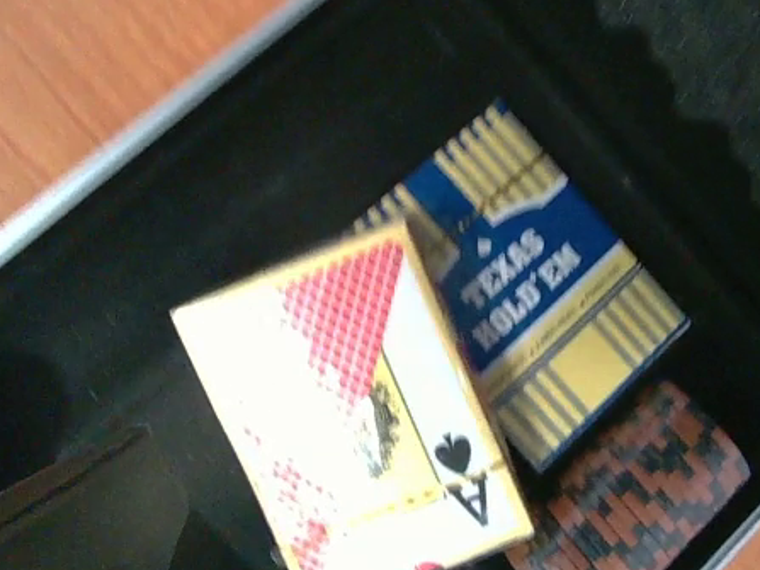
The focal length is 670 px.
Would a hand coming straight in from the right edge of the frame pass the blue card deck at [522, 283]'s horizontal position before reaching the red card deck at [347, 419]'s?

Yes.

Which of the blue card deck at [522, 283] or the red card deck at [347, 419] does not have the other one to its right, from the camera's view?

The blue card deck.

If the picture were mirrored top-to-bottom, would the blue card deck at [522, 283] then sit nearer the top edge than the red card deck at [347, 419]?

No.

